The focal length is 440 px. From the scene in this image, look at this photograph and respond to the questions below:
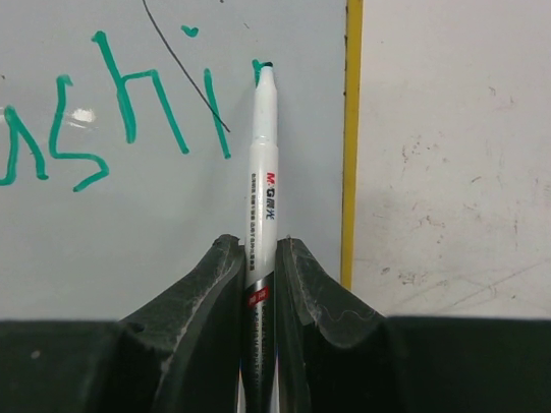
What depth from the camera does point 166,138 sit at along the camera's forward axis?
0.158 metres

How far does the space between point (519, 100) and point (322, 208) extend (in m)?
0.242

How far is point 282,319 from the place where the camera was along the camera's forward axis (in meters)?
0.107

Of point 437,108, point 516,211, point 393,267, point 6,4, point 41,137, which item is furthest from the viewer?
point 437,108

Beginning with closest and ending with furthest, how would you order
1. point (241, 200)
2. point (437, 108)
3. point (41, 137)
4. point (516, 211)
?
point (41, 137) < point (241, 200) < point (516, 211) < point (437, 108)

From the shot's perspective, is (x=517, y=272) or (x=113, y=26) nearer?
(x=113, y=26)

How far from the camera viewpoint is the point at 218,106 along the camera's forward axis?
15.4 centimetres

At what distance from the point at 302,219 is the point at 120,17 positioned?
0.102 meters

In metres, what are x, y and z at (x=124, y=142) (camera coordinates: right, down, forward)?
(-0.054, -0.023, 0.156)

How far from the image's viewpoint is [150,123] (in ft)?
0.504

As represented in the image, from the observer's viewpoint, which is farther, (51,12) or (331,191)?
(331,191)

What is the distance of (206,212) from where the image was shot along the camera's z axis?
0.179 metres

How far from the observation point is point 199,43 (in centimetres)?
14.0

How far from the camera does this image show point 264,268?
130 millimetres

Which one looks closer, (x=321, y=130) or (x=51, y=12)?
(x=51, y=12)

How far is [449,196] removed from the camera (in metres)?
0.300

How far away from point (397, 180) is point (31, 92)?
0.758ft

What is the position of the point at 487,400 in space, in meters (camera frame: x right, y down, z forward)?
(0.014, 0.013, 0.029)

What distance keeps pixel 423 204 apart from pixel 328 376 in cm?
26.7

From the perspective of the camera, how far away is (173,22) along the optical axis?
0.444ft

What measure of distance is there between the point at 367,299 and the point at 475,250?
8.0 centimetres

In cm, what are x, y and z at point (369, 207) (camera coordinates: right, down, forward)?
(6.2, 0.0, 29.3)

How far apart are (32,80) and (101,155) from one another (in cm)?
3.3
